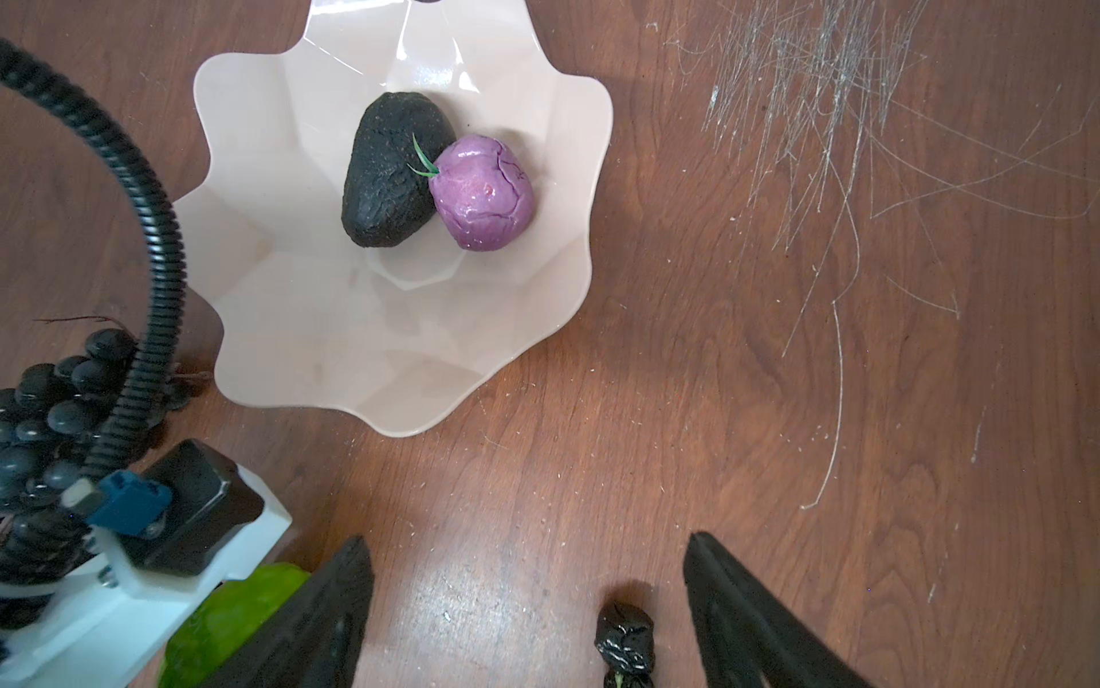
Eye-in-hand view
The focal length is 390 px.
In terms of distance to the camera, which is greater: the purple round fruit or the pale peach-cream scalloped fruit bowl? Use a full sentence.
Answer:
Of the purple round fruit and the pale peach-cream scalloped fruit bowl, the one sitting further away is the pale peach-cream scalloped fruit bowl.
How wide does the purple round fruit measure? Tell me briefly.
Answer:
The purple round fruit measures 0.050 m across.
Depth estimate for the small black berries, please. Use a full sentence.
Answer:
The small black berries have a depth from the camera of 0.221 m.
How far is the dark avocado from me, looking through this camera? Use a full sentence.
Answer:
The distance from the camera to the dark avocado is 0.214 m.
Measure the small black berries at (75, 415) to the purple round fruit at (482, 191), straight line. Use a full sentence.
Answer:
As the crow flies, the small black berries to the purple round fruit is 0.263 m.
